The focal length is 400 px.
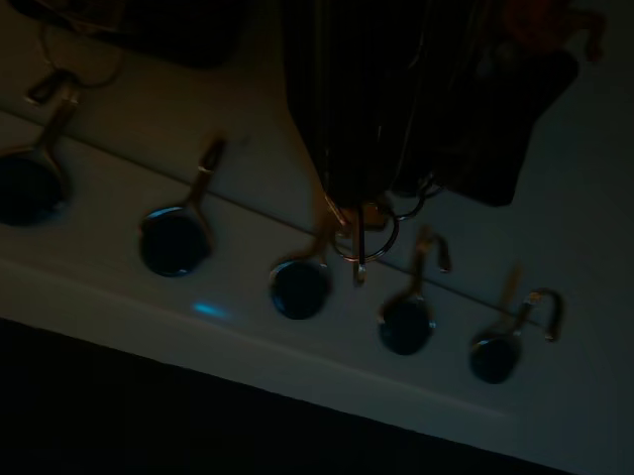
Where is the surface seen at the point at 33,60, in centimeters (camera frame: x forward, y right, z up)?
(12.2, -8.6, 5.4)

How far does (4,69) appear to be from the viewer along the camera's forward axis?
0.396 ft

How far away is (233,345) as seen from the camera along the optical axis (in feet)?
0.475

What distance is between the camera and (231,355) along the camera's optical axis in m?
0.145

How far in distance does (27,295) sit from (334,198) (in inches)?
4.25

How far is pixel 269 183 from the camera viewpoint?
0.143 m

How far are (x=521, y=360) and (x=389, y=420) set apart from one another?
0.066 meters

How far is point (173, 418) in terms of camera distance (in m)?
0.142

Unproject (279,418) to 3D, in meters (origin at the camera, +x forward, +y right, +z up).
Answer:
(0.152, -0.015, -0.069)

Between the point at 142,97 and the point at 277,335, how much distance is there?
94mm

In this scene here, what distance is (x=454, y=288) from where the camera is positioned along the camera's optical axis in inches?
6.43

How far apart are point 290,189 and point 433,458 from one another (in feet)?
0.428

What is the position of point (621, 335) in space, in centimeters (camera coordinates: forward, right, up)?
(19.0, 14.8, -4.7)

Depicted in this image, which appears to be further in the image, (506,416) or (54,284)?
(506,416)

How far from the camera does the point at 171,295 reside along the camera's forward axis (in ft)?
0.453

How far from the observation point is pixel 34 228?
0.414 ft

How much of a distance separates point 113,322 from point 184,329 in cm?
2.3

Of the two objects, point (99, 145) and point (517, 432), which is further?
point (517, 432)

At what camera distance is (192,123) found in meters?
0.135

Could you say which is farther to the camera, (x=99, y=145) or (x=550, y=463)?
(x=550, y=463)
